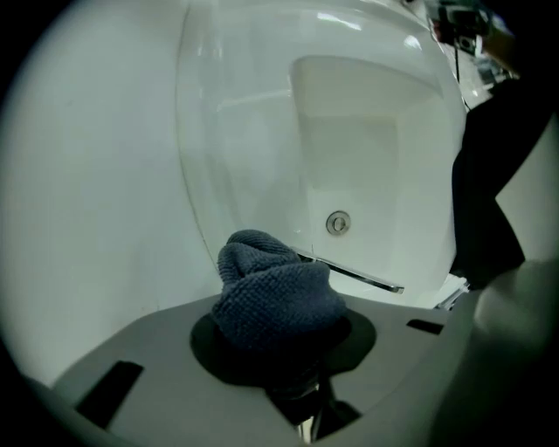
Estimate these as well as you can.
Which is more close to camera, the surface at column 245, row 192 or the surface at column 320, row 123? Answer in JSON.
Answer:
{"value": "surface at column 245, row 192"}
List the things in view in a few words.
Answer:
white basin, drain, dark cloth, gripper, black strap-like shape
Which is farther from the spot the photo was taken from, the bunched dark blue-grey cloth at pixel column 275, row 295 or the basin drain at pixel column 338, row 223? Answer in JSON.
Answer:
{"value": "basin drain"}
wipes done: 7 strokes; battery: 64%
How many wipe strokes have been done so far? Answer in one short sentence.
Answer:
7 wipe strokes have been done.
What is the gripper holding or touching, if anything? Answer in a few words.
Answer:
a bunched dark blue-grey cloth
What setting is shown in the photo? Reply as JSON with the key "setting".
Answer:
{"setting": "a white sink or basin"}
